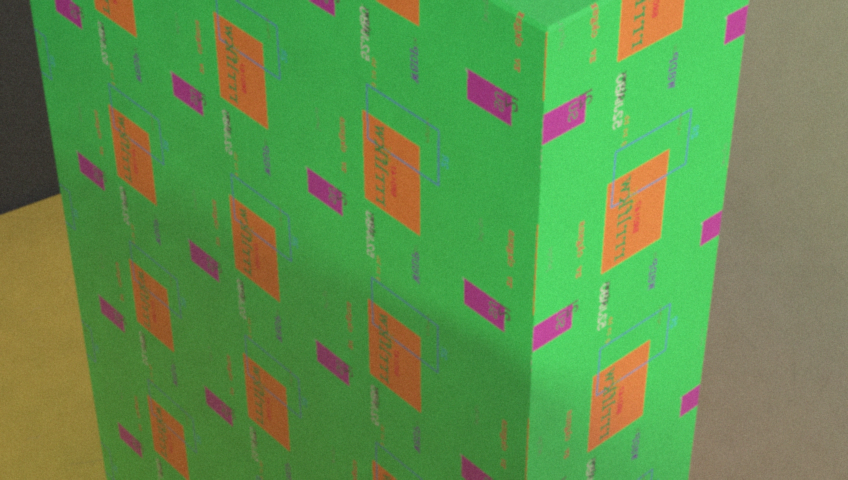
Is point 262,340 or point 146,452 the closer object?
point 262,340

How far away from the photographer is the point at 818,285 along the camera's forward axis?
710 mm

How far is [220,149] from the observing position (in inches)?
17.12

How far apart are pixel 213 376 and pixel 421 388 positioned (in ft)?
0.332

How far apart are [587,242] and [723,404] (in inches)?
17.79

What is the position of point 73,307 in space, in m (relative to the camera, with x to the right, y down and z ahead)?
(-0.134, 0.026, 0.699)

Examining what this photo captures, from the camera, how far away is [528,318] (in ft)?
1.199

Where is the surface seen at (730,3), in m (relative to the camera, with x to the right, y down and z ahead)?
(0.060, -0.046, 0.358)

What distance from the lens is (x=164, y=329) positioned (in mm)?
506

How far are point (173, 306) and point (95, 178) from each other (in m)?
0.041

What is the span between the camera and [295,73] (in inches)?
15.49

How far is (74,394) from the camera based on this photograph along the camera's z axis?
662 millimetres

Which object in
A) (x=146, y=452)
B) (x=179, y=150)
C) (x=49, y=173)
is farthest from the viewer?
(x=49, y=173)

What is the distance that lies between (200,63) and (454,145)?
0.295 feet

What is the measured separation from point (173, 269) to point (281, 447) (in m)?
0.055

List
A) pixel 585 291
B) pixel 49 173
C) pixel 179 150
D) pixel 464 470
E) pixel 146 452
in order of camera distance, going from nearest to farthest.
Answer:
pixel 585 291, pixel 464 470, pixel 179 150, pixel 146 452, pixel 49 173

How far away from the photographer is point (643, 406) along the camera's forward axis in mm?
413

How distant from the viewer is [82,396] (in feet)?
2.169

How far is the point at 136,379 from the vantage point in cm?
53.7

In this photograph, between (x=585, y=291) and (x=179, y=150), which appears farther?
(x=179, y=150)

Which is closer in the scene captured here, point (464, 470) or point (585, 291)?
point (585, 291)

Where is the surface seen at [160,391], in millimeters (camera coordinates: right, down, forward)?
(-76, 44, 527)

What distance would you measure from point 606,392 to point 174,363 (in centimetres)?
15.7
